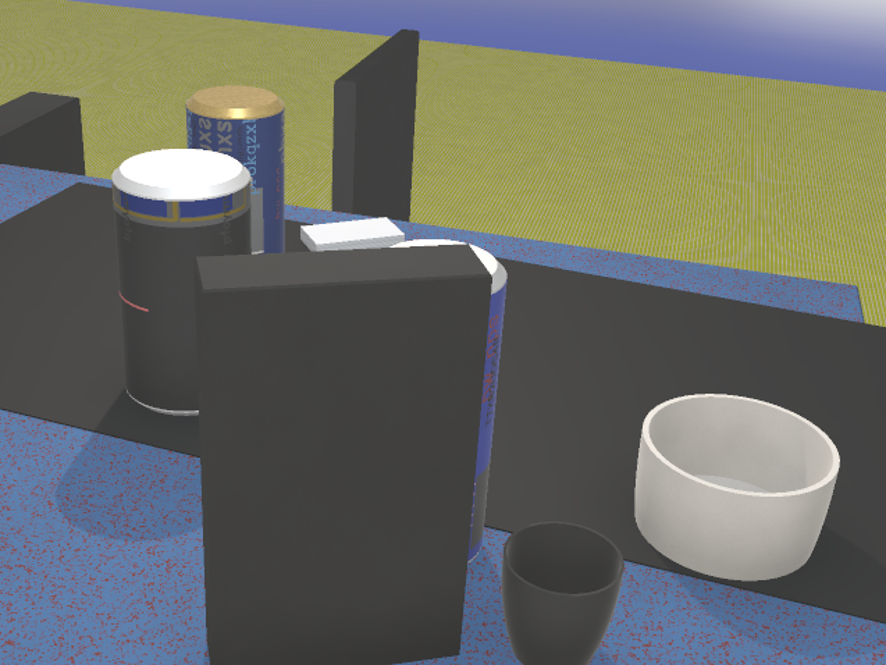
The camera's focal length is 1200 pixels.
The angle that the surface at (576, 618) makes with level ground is 86 deg.
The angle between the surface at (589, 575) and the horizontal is 83 deg.
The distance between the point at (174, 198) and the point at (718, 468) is 28.8 cm.
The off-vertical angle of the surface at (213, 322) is 0 deg.
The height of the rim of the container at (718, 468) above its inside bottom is 4.2 cm.
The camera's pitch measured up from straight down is 64 deg.
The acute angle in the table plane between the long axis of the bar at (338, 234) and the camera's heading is 64 deg.
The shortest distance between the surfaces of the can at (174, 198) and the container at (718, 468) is 20.5 cm.
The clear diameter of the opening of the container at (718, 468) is 8.0 cm.
